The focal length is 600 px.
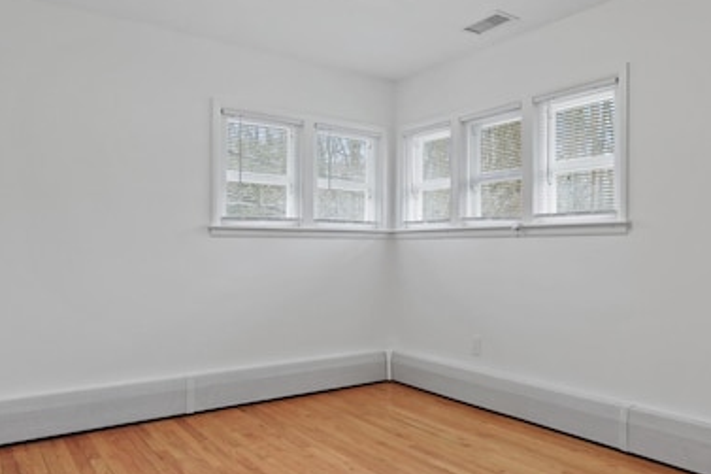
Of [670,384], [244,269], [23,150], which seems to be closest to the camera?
[670,384]

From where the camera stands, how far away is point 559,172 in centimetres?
378

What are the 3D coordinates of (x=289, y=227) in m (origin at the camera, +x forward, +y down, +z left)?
(4.70, -0.08, 0.48)

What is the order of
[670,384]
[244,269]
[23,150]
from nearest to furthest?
1. [670,384]
2. [23,150]
3. [244,269]

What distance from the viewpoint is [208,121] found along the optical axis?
14.3 feet

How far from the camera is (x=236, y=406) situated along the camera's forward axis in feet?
14.4

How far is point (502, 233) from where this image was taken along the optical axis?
4.08 metres

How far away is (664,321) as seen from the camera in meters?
3.03

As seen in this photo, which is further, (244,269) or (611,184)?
(244,269)

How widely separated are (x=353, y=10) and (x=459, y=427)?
2676 millimetres

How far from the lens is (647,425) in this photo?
305cm

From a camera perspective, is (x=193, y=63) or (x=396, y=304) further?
(x=396, y=304)

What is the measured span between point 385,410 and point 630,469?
1.71m

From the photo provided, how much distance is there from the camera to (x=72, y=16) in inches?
153

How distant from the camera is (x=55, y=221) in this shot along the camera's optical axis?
3.84 m

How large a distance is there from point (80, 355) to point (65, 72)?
1.72 meters

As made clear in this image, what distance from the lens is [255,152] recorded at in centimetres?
462

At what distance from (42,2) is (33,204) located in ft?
3.94

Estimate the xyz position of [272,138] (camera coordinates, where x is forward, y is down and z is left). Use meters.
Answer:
(4.70, -0.76, 0.61)

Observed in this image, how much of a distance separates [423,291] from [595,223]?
69.8 inches

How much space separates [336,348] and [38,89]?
271 cm

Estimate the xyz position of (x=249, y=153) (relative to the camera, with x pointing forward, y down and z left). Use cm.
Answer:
(460, -63, 76)
